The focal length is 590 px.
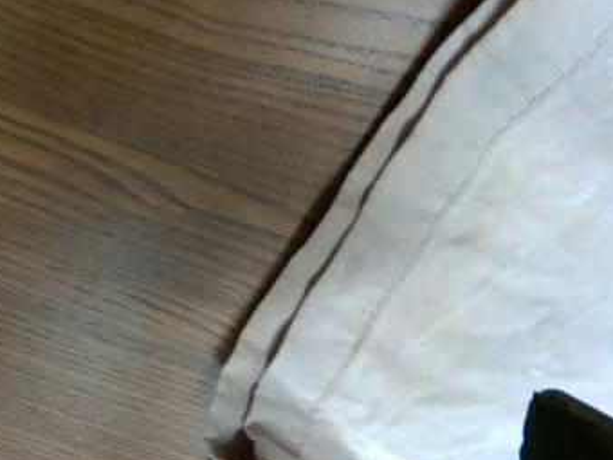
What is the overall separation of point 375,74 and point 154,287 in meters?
0.112

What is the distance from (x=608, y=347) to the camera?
0.790 feet

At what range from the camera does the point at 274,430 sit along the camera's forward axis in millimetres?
247

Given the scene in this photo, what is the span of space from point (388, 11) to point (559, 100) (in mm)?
66

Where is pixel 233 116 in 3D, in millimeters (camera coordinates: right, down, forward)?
(-25, -39, 198)

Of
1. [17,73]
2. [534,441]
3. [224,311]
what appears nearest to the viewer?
[534,441]

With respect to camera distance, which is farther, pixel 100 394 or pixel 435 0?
pixel 100 394

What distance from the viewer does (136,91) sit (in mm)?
192

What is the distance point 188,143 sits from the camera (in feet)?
0.656

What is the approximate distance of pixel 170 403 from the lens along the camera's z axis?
0.786ft

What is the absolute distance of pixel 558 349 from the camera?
24.0cm

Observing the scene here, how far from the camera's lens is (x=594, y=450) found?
82mm

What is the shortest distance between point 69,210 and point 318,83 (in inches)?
3.93

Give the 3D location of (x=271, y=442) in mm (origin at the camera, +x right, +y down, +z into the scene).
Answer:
(-15, 89, 250)

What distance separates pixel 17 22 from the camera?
0.594 feet

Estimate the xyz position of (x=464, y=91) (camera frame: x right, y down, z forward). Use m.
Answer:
(0.052, -0.047, 0.200)

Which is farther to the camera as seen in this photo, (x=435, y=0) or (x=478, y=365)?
(x=478, y=365)

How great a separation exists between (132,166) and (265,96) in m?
0.053

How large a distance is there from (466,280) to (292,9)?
0.383 ft

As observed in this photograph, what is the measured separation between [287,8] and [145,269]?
0.350 ft

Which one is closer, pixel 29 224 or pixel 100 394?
pixel 29 224

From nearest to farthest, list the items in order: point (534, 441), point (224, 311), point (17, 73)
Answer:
point (534, 441)
point (17, 73)
point (224, 311)

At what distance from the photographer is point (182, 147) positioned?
0.200 m
